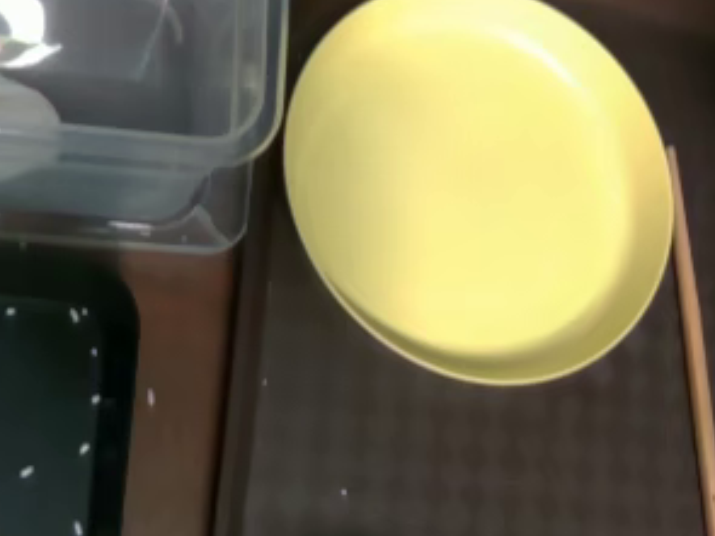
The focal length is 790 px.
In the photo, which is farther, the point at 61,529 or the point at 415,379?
the point at 415,379

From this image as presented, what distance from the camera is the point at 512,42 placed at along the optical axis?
404 millimetres

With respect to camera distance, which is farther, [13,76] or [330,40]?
[330,40]

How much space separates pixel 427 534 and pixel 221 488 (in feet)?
0.299

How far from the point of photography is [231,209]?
0.336 m

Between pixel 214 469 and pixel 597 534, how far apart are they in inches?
6.90

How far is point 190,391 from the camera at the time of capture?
314 millimetres

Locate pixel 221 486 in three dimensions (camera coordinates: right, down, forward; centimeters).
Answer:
(-5.4, 8.8, 30.9)

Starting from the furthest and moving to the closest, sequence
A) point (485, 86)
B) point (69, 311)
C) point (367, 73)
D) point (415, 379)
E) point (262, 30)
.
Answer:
point (485, 86) > point (367, 73) > point (415, 379) > point (69, 311) > point (262, 30)

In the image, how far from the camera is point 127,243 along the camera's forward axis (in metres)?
0.318

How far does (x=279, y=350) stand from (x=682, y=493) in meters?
0.199

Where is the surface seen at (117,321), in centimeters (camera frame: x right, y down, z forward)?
(-9.7, 2.1, 30.8)

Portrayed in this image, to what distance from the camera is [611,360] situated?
1.283ft

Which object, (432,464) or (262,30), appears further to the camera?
(432,464)

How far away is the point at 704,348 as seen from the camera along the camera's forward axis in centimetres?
41.0

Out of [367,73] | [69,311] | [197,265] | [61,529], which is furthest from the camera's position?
[367,73]

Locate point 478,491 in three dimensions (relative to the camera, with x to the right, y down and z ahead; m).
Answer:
(0.051, 0.097, 0.350)

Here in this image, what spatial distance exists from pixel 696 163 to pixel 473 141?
0.403ft

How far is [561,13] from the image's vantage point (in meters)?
0.429

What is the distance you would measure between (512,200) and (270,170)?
0.117 metres

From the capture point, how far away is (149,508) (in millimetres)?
297

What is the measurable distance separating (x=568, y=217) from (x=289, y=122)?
0.144m

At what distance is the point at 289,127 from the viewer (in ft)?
1.109
